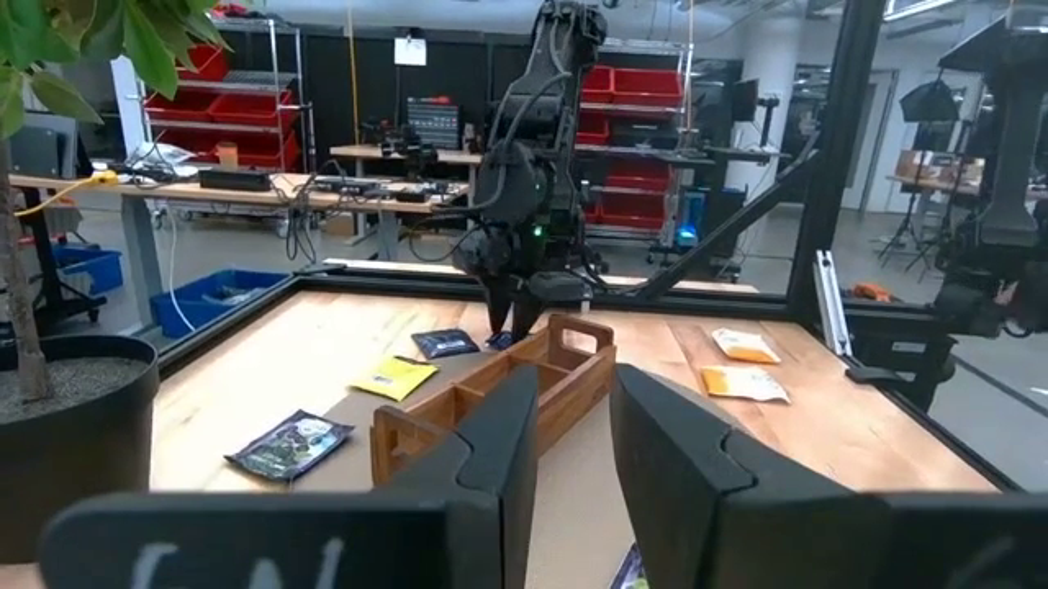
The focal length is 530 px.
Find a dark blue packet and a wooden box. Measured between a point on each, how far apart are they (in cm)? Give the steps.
Dark blue packet: pixel (449, 342), depth ≈ 61.5 cm
Wooden box: pixel (577, 373), depth ≈ 46.0 cm
Offset across the image ≈ 13.4 cm
Depth offset = 61.5 − 46.0 = 15.5 cm
Distance = √(offset across the image² + depth offset²) = √(13.4² + 15.5²) = 20.5 cm
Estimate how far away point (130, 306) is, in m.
2.825
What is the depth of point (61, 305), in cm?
253.8
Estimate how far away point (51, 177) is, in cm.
209.1
